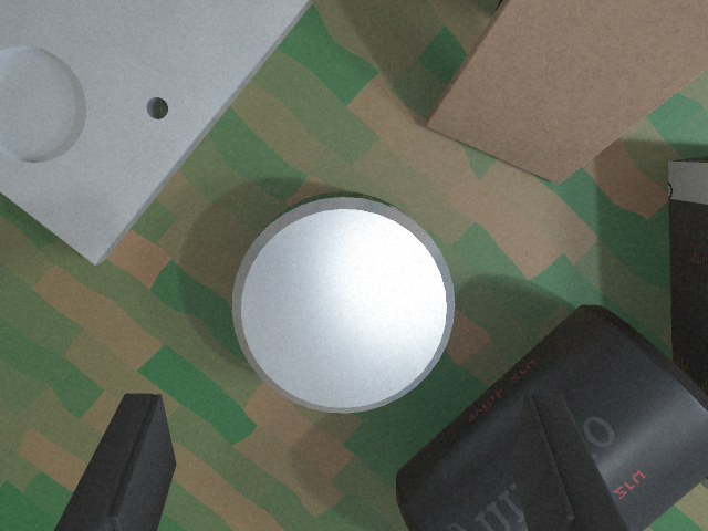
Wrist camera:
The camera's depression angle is 79 degrees.
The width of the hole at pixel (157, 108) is 0.8 centimetres.
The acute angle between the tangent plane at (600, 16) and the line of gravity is 31 degrees.
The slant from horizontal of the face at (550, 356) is 83 degrees.
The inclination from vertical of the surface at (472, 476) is 33 degrees.
